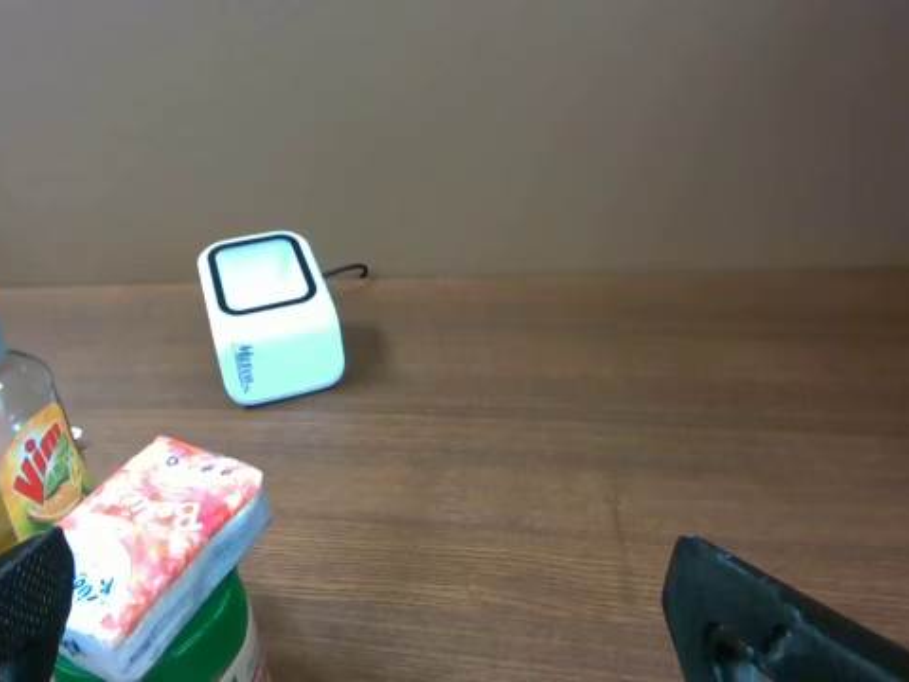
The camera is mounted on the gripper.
Which thirds line would the green-lidded tub at 213,654 have to cross the centre of the frame to reach: left or right? -> right
If the robot shifts sideways to the camera's right, does it go toward or away from the green-lidded tub at 213,654? -> away from
